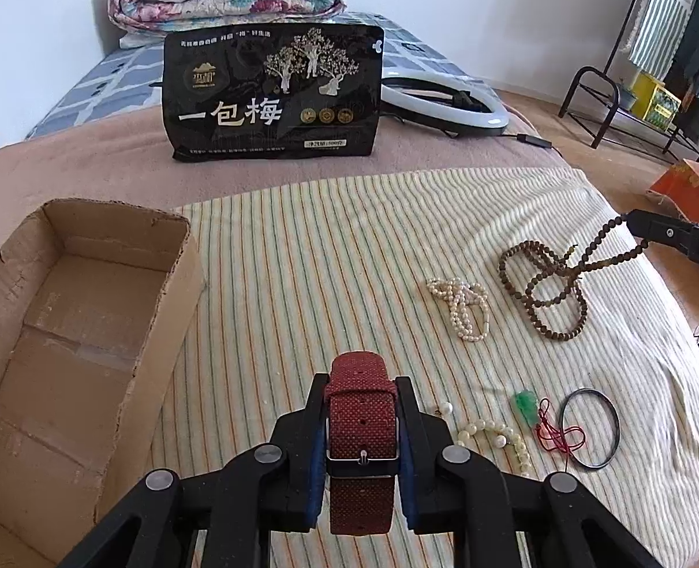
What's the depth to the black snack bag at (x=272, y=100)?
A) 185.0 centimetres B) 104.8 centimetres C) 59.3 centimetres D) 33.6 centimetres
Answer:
D) 33.6 centimetres
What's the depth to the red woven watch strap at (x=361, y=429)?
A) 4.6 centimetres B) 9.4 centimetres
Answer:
B) 9.4 centimetres
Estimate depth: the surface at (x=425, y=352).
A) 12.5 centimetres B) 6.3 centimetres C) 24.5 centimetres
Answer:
C) 24.5 centimetres
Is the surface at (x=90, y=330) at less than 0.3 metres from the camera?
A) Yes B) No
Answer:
A) Yes
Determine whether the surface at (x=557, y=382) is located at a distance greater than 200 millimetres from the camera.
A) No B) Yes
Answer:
B) Yes
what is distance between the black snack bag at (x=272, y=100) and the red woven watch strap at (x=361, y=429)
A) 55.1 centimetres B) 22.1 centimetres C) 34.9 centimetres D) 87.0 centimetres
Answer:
C) 34.9 centimetres
